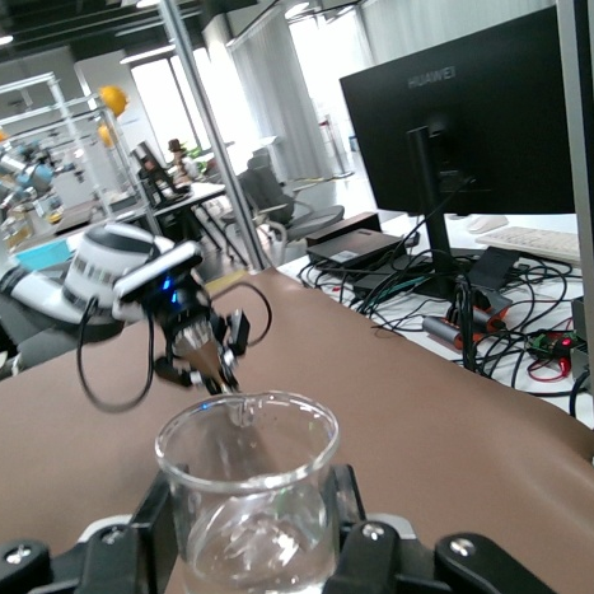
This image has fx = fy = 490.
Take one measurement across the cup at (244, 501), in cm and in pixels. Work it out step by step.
Real size ≈ 4.4 cm
Endpoints: (173, 501), (331, 501)
Size in the image = 331 − 173 = 158 px
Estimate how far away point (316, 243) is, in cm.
144.2
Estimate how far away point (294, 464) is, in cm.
16.3
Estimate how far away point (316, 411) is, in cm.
15.8
